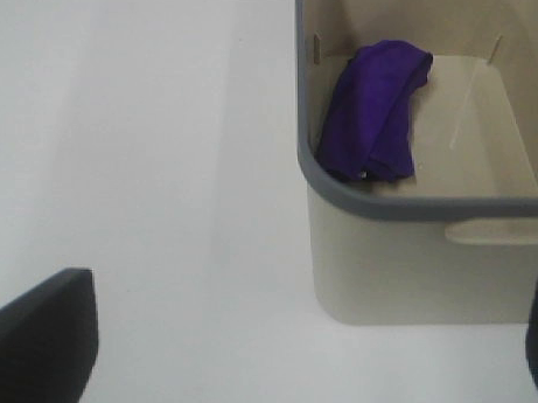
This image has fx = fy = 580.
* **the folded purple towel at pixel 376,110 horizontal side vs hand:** right
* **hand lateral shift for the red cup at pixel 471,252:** can't see any red cup
